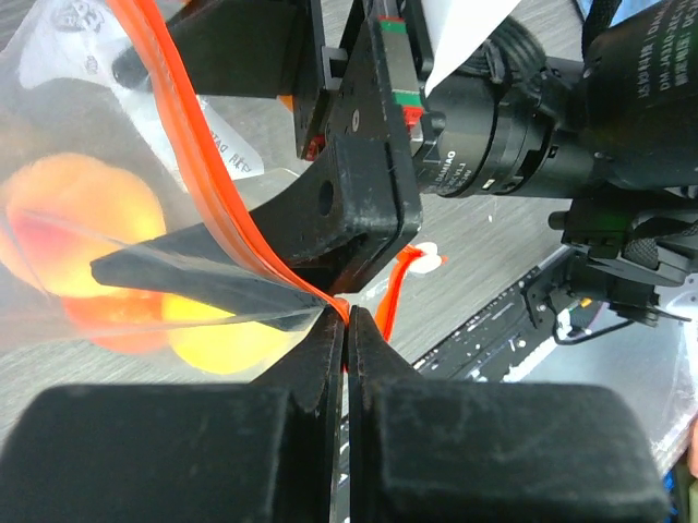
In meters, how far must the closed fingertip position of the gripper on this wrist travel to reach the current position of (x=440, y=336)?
0.377

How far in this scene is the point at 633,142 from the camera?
0.404 ft

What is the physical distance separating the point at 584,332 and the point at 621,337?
111 mm

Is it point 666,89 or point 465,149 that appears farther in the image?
point 465,149

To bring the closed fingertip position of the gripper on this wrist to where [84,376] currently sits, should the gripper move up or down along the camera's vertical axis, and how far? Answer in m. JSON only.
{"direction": "down", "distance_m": 0.071}

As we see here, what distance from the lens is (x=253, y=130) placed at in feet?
1.202

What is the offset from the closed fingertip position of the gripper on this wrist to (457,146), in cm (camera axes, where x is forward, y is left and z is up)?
(-0.5, -3.9, 5.6)

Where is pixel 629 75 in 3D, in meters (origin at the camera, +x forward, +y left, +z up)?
(0.116, -0.077, 0.052)

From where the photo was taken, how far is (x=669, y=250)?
190 millimetres

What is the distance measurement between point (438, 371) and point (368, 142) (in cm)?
45.6

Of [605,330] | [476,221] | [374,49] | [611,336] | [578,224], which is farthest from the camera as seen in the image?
[611,336]

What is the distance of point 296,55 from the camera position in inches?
7.10

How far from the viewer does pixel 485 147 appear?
0.484 ft

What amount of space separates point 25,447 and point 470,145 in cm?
14.2

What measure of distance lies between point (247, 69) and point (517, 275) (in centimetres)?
46.1

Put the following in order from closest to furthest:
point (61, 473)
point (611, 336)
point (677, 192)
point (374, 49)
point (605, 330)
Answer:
point (61, 473) < point (374, 49) < point (677, 192) < point (605, 330) < point (611, 336)

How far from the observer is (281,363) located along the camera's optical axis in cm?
9.2

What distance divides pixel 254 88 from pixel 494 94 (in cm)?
11.3

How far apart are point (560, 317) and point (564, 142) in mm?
516

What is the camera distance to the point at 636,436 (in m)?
0.032

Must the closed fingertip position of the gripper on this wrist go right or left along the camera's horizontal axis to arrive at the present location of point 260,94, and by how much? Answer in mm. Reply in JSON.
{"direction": "left", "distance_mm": 41}

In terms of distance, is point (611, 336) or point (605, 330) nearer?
point (605, 330)

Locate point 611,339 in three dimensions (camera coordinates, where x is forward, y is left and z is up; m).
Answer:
(0.683, -0.422, -0.122)

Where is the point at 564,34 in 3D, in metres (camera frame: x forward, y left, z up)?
(0.531, -0.270, 0.288)

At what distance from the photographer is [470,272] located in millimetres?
513

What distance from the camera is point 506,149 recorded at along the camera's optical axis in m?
0.150
